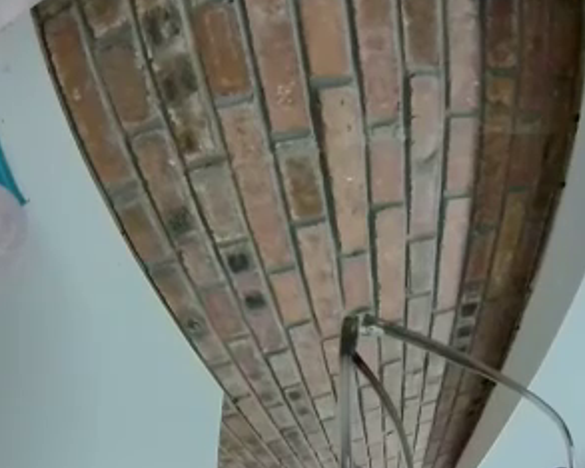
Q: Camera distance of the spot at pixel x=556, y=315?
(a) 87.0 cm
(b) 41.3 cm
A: (b) 41.3 cm
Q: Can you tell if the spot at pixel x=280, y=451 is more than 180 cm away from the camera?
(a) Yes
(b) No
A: (b) No
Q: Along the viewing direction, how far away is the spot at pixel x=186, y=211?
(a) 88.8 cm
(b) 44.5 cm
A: (b) 44.5 cm
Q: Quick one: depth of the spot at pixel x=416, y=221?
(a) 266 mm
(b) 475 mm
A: (b) 475 mm
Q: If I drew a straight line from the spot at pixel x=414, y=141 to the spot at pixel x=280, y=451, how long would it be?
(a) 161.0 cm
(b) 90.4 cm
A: (b) 90.4 cm
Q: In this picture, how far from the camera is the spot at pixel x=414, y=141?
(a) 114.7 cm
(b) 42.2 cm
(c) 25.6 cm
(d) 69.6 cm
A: (b) 42.2 cm
